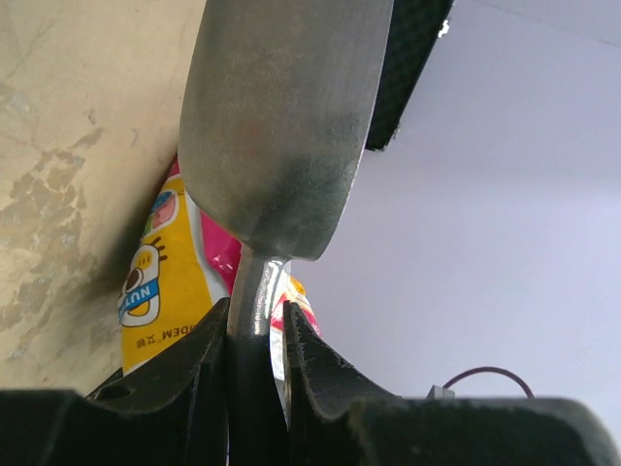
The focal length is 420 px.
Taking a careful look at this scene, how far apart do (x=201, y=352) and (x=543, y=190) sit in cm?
88.2

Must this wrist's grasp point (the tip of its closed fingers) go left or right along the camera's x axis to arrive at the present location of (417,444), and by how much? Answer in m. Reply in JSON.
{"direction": "right", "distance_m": 0.026}

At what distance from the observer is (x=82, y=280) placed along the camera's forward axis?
38.5 cm

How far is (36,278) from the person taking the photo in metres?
0.32

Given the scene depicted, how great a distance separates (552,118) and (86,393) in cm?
89.5

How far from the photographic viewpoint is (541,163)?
821mm

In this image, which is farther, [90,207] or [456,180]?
[456,180]

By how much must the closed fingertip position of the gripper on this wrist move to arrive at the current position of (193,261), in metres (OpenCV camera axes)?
(-0.096, 0.002, 0.253)

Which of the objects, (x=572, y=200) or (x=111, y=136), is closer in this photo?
(x=111, y=136)

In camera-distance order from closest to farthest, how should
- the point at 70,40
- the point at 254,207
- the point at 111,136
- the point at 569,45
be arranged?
the point at 254,207
the point at 70,40
the point at 111,136
the point at 569,45

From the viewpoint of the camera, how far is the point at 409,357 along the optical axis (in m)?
0.91

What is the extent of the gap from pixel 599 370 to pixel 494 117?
551mm

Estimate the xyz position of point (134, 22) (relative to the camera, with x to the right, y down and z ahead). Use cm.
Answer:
(-13.6, -16.2, 31.2)

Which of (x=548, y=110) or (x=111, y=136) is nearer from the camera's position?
(x=111, y=136)

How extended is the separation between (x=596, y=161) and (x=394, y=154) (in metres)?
0.37

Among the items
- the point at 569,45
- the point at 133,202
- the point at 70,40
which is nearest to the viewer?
the point at 70,40

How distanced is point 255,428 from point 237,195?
0.194 feet

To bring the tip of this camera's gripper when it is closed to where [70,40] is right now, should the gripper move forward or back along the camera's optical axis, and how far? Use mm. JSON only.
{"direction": "forward", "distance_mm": 109}

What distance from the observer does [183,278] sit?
394 millimetres

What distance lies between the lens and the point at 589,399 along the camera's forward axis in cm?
88.5

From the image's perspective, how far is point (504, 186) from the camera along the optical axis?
0.83m

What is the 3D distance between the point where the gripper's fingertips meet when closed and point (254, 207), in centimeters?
5.0

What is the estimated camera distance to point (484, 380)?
35.13 inches

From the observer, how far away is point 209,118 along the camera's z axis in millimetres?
109

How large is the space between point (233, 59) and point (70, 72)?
223mm

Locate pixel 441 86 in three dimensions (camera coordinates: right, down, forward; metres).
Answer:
(0.250, -0.279, 0.816)

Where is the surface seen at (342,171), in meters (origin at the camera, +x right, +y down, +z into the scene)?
(0.008, -0.016, 0.107)
